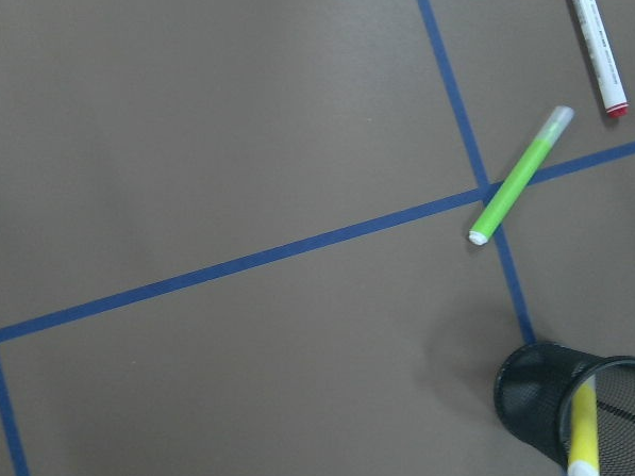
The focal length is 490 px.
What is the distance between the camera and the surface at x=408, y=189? 383 millimetres
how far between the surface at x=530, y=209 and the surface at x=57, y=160 362 millimetres
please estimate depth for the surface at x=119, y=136 367 millimetres
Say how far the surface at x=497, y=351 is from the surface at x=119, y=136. 331 millimetres
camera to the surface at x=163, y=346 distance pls 365 millimetres
